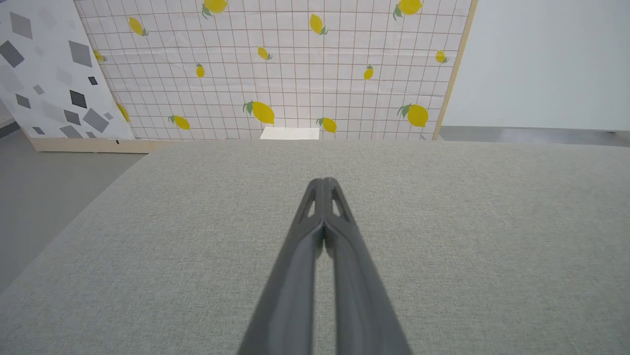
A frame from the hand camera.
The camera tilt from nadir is 52 degrees.
